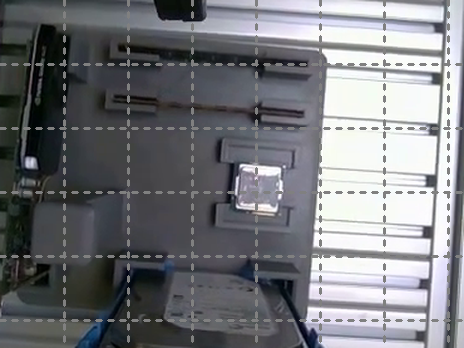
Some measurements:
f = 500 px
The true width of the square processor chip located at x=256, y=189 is 1.4 inches.
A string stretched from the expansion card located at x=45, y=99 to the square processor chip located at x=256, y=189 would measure 6.1 inches.
